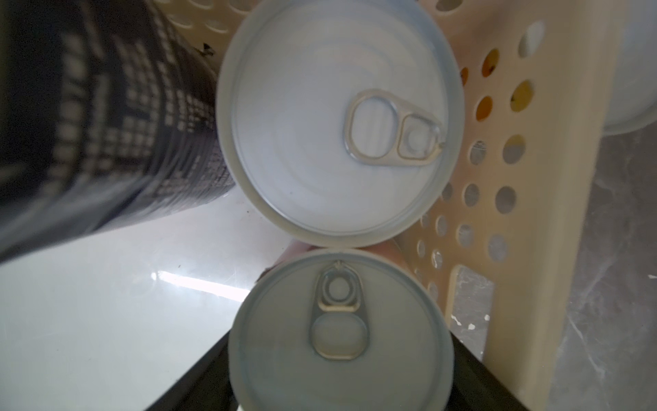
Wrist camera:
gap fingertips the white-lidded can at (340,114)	3.2 inches
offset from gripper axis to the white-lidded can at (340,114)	right by 0.1 inches / up by 3.1 inches
